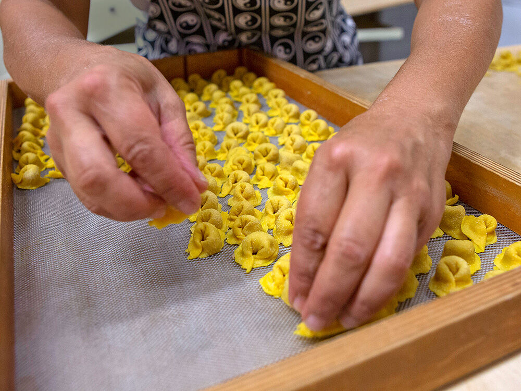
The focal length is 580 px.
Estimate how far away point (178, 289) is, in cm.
40.1
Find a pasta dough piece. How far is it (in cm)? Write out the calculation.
Pixel: (450, 276)
Opposite edges: (433, 291), (466, 262)
Span in the image = sqrt((466 - 433)^2 + (291 - 262)^2) = 44 px
Physical span: about 2.9 cm
Distance from the camera = focal length * physical span / span in the image = 580 * 2.9 / 44 = 38.2 cm
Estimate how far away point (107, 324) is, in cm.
37.6
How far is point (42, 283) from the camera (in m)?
0.409
